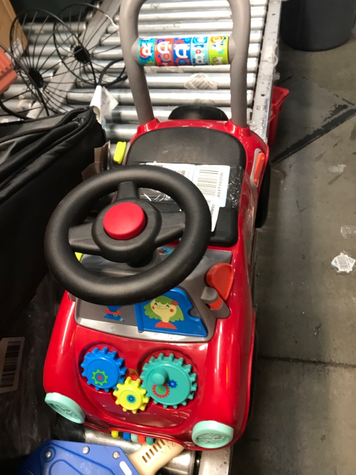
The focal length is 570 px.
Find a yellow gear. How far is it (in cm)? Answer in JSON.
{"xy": [131, 395], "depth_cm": 75.1}
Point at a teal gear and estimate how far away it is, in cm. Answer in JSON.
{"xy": [168, 380], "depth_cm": 73.4}
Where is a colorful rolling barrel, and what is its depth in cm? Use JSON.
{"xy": [184, 50], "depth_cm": 85.1}
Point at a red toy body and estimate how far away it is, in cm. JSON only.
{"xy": [205, 357], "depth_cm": 73.4}
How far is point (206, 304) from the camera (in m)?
0.711
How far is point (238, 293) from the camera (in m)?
0.765
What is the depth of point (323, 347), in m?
1.096
